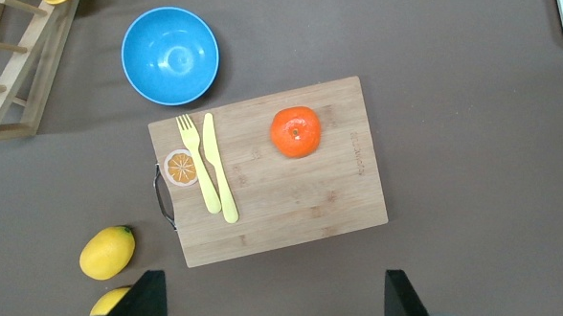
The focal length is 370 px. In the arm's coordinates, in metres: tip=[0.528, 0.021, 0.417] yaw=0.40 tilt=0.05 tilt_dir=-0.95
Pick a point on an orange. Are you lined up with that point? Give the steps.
Orange: pixel (295, 124)
Going straight down, the gripper lands at: (289, 146)
Offset right in the image ≈ 0.009 m
Offset up in the image ≈ 0.030 m
Image right, in the arm's axes = (cos(yaw), sin(yaw)) = (cos(0.40), sin(0.40)) = (0.921, 0.389)
Image up, in the arm's axes = (-sin(yaw), cos(yaw)) = (-0.389, 0.921)
Move = offset right × image right + offset up × image up = 0.009 × (0.921, 0.389) + 0.030 × (-0.389, 0.921) = (-0.003, 0.031) m
New position = tip + move = (0.528, 0.021) + (-0.003, 0.031) = (0.525, 0.052) m
Distance to move = √((-0.003)² + 0.031²) = 0.031 m
Lined up (within 0.02 m)? 0.031 ≥ 0.02, so no
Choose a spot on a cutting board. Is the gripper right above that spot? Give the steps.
Cutting board: pixel (321, 195)
Going straight down, the gripper lands at: (289, 146)
Offset right in the image ≈ 0.047 m
Offset up in the image ≈ -0.087 m
Image right, in the arm's axes = (cos(yaw), sin(yaw)) = (cos(0.40), sin(0.40)) = (0.921, 0.389)
Image up, in the arm's axes = (-sin(yaw), cos(yaw)) = (-0.389, 0.921)
Move = offset right × image right + offset up × image up = 0.047 × (0.921, 0.389) + (-0.087) × (-0.389, 0.921) = (0.077, -0.062) m
New position = tip + move = (0.528, 0.021) + (0.077, -0.062) = (0.605, -0.041) m
Distance to move = √(0.077² + (-0.062)²) = 0.099 m
Lined up (within 0.02 m)? 0.099 ≥ 0.02, so no
